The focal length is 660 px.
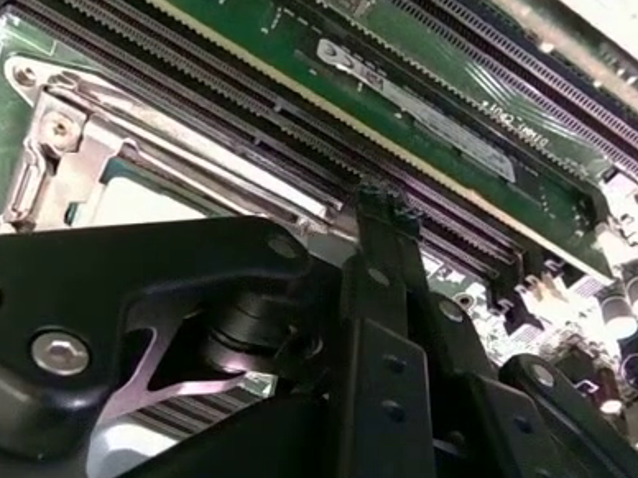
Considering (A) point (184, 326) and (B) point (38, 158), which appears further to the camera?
(B) point (38, 158)

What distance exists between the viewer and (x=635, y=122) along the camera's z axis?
135 mm

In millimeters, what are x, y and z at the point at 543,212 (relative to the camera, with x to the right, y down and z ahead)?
(45, -5, 132)

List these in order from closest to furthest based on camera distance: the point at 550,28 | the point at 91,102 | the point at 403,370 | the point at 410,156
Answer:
the point at 550,28 → the point at 403,370 → the point at 410,156 → the point at 91,102

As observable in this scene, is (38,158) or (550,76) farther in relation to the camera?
(38,158)

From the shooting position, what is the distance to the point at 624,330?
0.169m

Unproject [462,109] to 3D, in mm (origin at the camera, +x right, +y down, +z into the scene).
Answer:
(31, -28, 141)

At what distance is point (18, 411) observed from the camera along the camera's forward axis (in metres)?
0.066

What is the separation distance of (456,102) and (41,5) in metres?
0.091

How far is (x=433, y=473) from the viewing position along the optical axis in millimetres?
73

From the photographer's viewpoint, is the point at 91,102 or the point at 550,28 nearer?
the point at 550,28

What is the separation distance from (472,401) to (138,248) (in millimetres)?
53

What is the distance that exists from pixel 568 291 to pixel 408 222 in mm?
41

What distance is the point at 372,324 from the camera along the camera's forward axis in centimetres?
9.6

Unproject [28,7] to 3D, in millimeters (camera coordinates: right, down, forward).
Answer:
(-61, -49, 140)

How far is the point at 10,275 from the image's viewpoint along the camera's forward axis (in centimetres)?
7.8

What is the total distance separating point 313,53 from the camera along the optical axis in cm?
12.0

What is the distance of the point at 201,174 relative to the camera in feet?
0.535

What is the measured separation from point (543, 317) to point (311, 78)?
8.6cm

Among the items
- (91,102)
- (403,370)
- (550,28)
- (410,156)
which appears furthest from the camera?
(91,102)

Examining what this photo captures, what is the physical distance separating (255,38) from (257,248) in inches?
1.42

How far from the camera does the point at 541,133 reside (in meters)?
0.148
